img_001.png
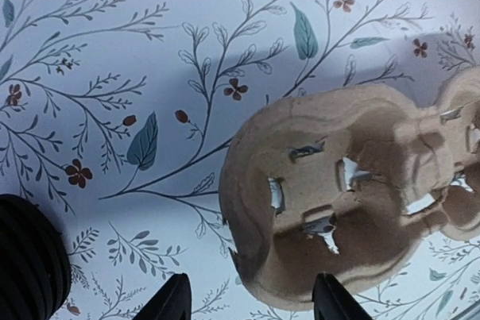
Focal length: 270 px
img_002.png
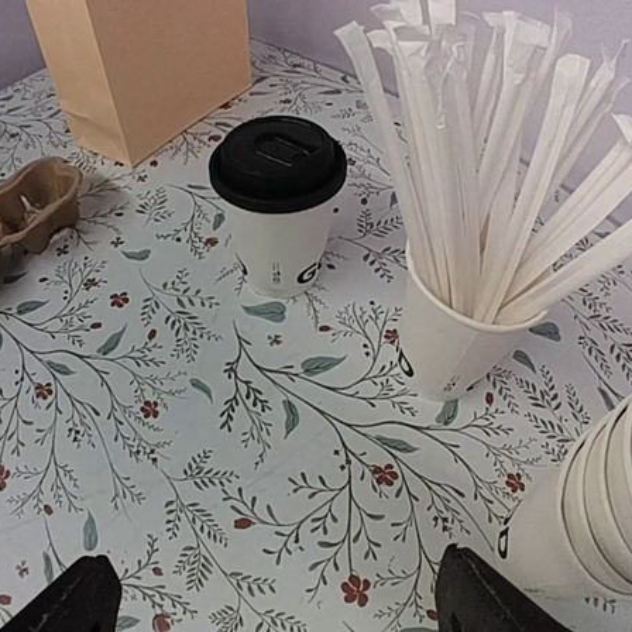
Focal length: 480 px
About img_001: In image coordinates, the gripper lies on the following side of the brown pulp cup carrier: left.
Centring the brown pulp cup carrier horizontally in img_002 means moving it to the right.
